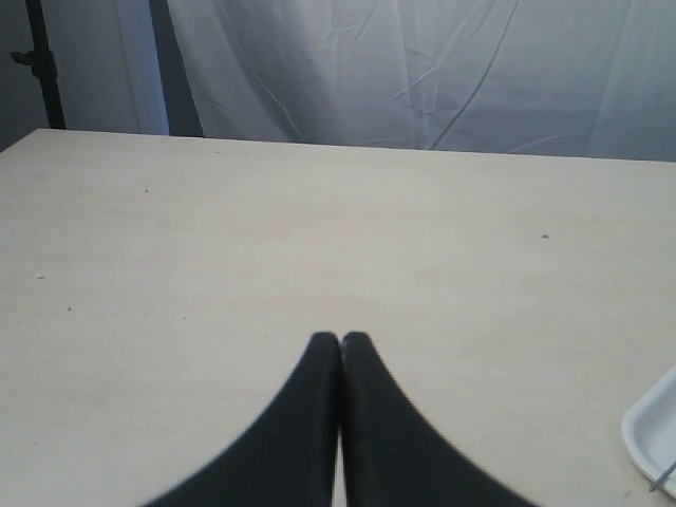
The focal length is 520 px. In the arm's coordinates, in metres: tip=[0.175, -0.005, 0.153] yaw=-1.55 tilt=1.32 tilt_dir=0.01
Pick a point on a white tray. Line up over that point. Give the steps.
White tray: at (649, 423)
Going straight down, the gripper lands: below the image
Gap right in the image ~ 0.199 m
Gap up in the image ~ 0.116 m
Image right, in the arm's axes = (cos(yaw), sin(yaw)) = (cos(-1.55), sin(-1.55)) = (0.021, -1.000)
Image up, in the arm's axes = (-sin(yaw), cos(yaw)) = (1.000, 0.021)
Move = gap right * image right + gap up * image up = 0.199 * (0.021, -1.000) + 0.116 * (1.000, 0.021) = (0.120, -0.197) m
Goal = tip + move = (0.175, -0.005) + (0.120, -0.197) = (0.295, -0.202) m
Length of the move = sqrt(0.120**2 + (-0.197)**2) = 0.231 m
Lined up already (within 0.02 m)? 0.231 >= 0.02, so no
